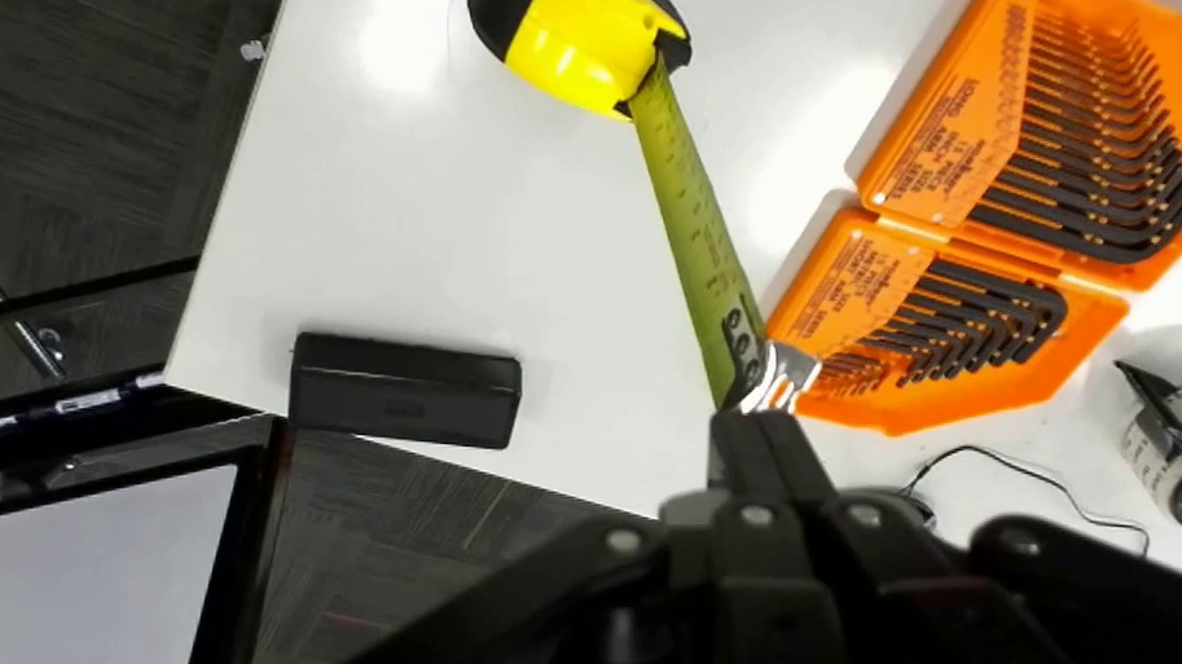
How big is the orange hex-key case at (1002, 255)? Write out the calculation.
True size ≈ 26.8 cm
Opposite edges: (888, 432), (1164, 7)
Apparent size = √((1164 - 888)² + (432 - 7)²) = 507 px
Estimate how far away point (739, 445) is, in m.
0.15
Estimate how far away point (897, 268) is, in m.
0.50
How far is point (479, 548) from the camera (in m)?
2.17
